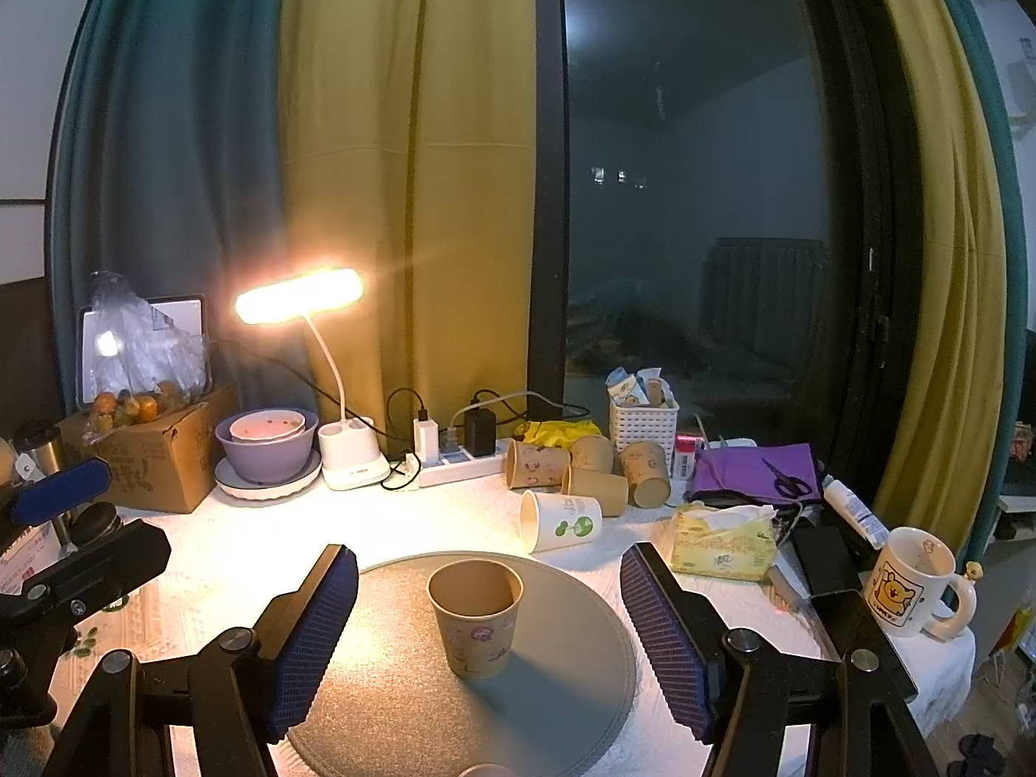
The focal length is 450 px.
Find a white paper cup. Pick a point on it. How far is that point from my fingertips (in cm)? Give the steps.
Where the fingertips would meet: at (492, 553), depth ≈ 12.9 cm
White paper cup: at (553, 523), depth ≈ 48.7 cm
Forward = object depth − fingertip depth = 48.7 − 12.9 = 35.8 cm
Right of the fingertips ≈ 7.0 cm
Down from the fingertips ≈ 6.7 cm
Total distance = √(forward² + right² + down²) = √(35.8² + 7.0² + 6.7²) = 37.1 cm
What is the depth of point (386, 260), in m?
0.616
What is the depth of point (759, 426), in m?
0.982
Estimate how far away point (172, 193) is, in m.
0.529
